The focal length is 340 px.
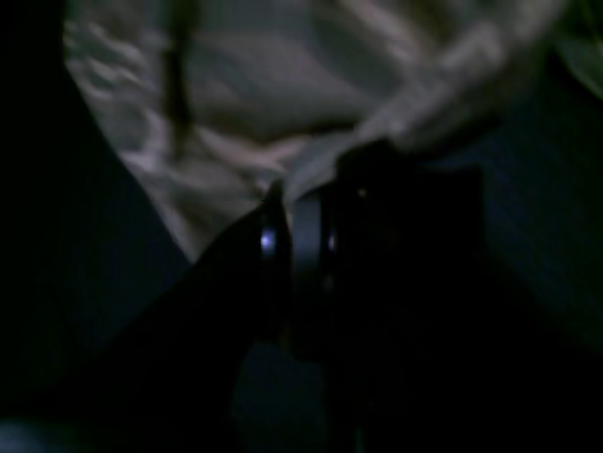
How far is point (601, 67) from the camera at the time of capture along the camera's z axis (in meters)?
0.099

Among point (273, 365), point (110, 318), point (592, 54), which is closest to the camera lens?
point (592, 54)

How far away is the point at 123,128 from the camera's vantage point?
22.5cm

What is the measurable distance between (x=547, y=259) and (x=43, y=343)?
37.7 cm

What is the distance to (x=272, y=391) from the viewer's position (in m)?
0.162

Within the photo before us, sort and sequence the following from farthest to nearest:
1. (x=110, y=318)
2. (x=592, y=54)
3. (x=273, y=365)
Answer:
(x=110, y=318), (x=273, y=365), (x=592, y=54)

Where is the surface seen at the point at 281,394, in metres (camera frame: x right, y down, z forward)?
(-0.010, 0.079, 0.160)

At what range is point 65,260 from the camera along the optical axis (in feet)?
0.925

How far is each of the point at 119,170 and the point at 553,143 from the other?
247mm

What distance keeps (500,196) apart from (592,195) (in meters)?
0.024

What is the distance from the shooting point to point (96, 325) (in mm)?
251

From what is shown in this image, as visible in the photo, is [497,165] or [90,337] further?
[90,337]

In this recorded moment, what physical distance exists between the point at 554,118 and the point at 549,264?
0.045m

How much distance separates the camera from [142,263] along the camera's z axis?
0.222m

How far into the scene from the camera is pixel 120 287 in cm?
23.6

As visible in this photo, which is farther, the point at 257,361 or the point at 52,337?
the point at 52,337

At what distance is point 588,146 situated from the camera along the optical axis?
101 millimetres

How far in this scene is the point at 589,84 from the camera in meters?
0.101

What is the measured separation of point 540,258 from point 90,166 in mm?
292

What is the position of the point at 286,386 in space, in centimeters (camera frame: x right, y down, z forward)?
(-0.7, 7.4, 15.8)

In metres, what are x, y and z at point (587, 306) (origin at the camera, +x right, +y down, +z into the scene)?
(0.084, 0.023, 0.099)

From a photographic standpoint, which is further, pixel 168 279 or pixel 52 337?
pixel 52 337

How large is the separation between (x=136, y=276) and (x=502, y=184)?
0.214 meters
